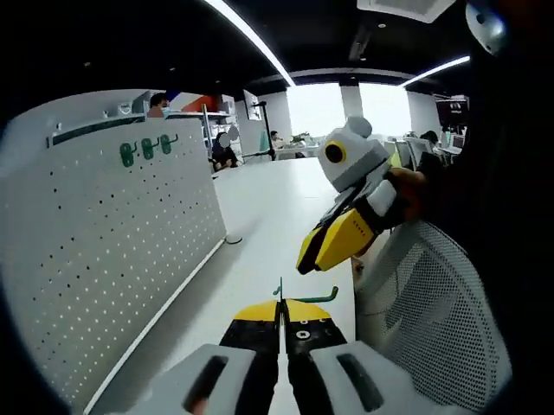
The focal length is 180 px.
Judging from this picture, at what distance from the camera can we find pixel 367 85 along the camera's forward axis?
4.14 metres

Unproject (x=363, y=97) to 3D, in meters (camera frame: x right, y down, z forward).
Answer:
(2.607, -3.597, 4.348)

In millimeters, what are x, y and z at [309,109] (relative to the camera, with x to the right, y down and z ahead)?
(923, -3193, 4879)

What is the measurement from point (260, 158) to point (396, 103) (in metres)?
5.06

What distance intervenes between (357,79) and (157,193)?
6179mm

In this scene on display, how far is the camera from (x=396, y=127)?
4346mm

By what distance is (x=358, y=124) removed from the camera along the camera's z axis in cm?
18.2

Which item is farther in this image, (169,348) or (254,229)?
(254,229)

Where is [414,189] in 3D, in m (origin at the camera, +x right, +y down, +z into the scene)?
(0.168, -0.031, 0.182)

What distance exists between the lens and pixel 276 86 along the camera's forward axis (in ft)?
15.49

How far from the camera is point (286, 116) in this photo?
198.44 inches

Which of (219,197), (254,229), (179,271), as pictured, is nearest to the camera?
(179,271)

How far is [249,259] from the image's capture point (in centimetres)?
44.6

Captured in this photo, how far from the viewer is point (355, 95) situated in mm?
4427

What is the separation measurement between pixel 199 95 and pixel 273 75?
6.722ft

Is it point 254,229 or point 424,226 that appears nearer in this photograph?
point 424,226

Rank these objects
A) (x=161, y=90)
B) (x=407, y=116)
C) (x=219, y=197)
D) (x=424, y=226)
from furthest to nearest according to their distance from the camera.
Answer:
(x=407, y=116) > (x=161, y=90) > (x=219, y=197) > (x=424, y=226)

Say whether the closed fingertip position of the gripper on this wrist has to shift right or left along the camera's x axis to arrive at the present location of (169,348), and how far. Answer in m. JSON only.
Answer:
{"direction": "left", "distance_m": 0.191}

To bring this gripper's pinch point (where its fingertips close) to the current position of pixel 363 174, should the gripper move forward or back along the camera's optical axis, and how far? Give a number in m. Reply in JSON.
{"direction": "forward", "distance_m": 0.058}

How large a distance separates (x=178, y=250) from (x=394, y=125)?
617.6cm

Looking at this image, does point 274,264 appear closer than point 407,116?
Yes

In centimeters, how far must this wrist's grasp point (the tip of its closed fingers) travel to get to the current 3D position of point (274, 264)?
30.4

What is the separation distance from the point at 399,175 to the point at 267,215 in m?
0.54

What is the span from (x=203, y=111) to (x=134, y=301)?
12.067ft

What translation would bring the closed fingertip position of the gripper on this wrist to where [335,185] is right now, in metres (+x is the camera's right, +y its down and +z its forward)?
(0.072, -0.086, 0.092)

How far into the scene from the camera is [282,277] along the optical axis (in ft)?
1.24

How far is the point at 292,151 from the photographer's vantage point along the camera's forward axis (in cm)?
329.6
